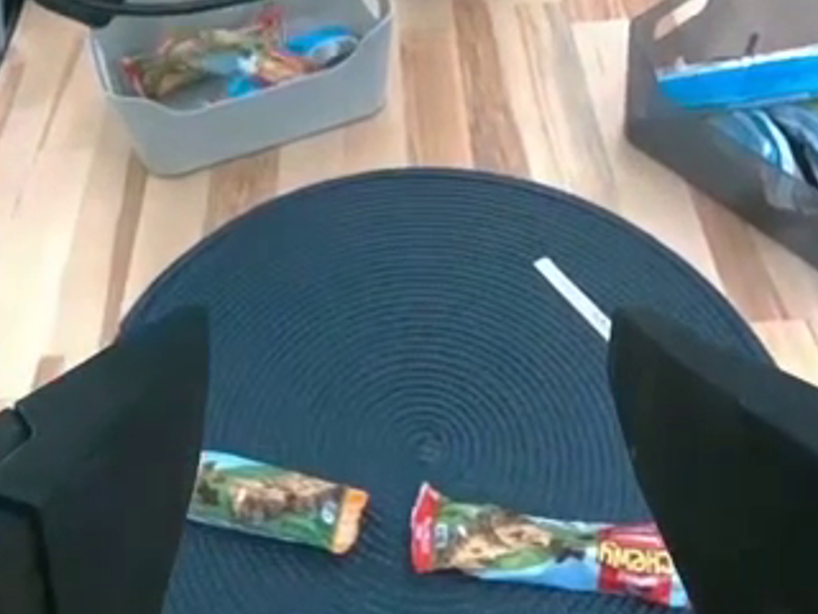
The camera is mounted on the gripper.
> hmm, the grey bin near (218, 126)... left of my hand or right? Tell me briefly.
Left!
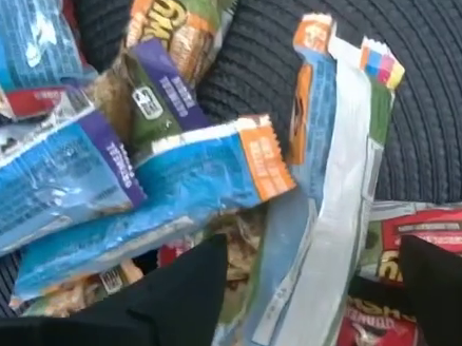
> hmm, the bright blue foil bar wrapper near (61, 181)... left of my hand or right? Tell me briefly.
Left!
